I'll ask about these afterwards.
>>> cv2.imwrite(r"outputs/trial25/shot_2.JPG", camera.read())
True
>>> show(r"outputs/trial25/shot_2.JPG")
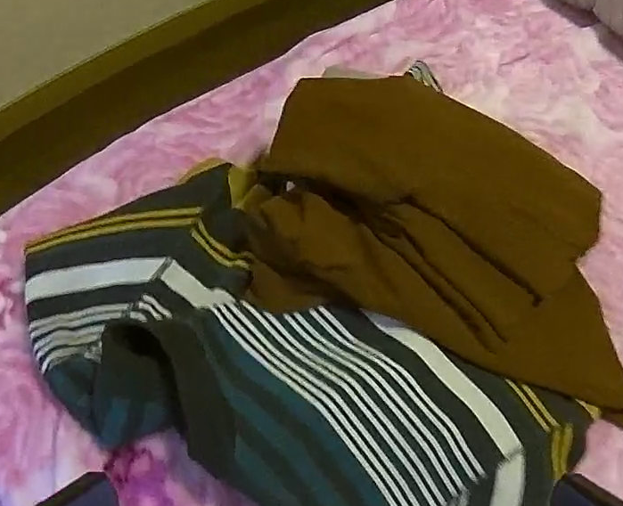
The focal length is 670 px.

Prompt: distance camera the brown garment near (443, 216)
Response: Approximately 467 mm

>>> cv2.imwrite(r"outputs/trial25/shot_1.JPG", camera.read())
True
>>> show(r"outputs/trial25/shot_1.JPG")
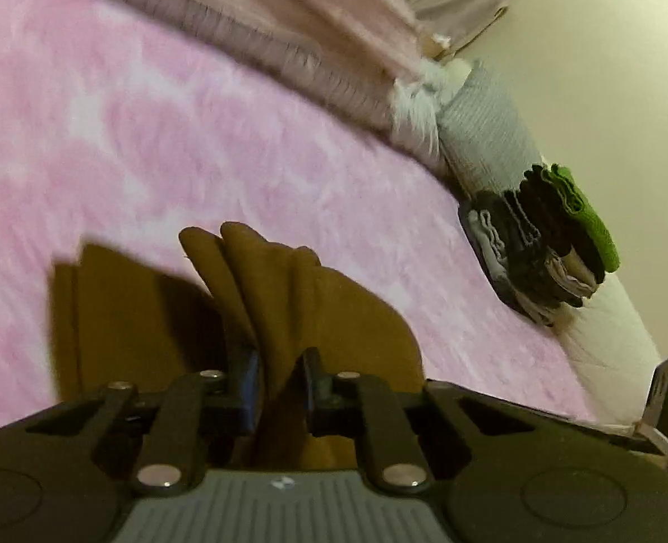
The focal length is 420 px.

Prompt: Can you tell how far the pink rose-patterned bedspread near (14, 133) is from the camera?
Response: Approximately 200 mm

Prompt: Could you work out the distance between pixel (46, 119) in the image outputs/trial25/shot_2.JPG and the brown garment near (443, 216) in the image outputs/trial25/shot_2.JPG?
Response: Approximately 1245 mm

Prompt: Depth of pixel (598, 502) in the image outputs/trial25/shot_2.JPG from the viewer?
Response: Approximately 105 mm

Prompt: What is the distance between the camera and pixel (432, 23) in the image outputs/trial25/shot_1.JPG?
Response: Approximately 1674 mm

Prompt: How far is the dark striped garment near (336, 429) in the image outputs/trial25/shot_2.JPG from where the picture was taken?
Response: Approximately 403 mm

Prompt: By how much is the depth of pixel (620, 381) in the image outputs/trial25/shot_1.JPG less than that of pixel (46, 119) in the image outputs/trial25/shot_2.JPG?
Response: 529 mm

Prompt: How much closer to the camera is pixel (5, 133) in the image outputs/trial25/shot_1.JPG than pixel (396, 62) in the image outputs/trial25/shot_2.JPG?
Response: 492 mm

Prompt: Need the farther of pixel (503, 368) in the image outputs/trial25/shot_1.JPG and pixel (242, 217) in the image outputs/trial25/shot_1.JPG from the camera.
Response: Pixel (503, 368) in the image outputs/trial25/shot_1.JPG

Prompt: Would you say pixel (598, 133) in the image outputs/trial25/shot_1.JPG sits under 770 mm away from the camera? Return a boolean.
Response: False

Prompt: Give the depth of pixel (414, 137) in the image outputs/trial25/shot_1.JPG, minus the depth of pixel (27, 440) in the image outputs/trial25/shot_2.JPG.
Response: 410 mm

